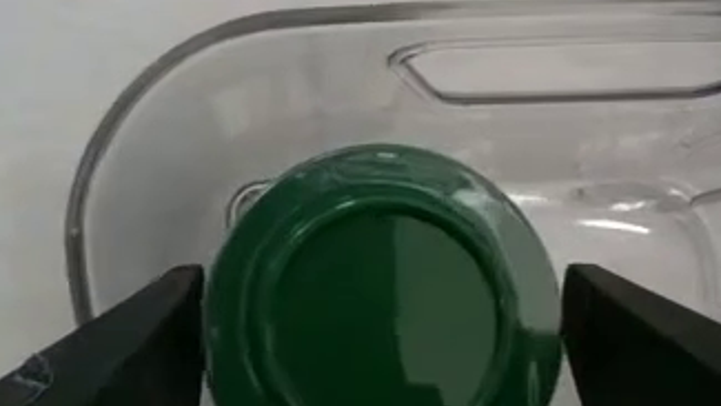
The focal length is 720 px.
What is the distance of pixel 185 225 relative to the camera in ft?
0.669

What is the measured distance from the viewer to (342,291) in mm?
89

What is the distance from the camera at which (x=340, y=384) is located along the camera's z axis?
8.7 centimetres

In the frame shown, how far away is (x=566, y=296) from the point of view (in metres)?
0.107

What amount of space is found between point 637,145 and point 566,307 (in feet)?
0.436

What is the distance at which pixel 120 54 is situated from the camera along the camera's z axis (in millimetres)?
204

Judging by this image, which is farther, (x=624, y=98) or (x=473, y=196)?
(x=624, y=98)

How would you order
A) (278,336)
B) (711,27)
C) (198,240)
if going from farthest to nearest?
(711,27) > (198,240) > (278,336)

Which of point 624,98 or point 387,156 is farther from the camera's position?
point 624,98

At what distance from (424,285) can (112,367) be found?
0.038m

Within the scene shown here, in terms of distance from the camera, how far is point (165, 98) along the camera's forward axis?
8.09 inches

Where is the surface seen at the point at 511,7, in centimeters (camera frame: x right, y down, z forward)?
(4.7, -6.1, 22.5)

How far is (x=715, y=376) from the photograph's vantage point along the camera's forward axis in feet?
0.242

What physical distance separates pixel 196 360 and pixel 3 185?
12.8 cm

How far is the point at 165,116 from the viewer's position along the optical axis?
0.205m

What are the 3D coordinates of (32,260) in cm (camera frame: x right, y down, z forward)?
(-9.0, 1.6, 19.3)

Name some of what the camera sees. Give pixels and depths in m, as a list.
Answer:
- green-lidded spice jar (378, 360): 0.088 m

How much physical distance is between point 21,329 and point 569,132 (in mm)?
167
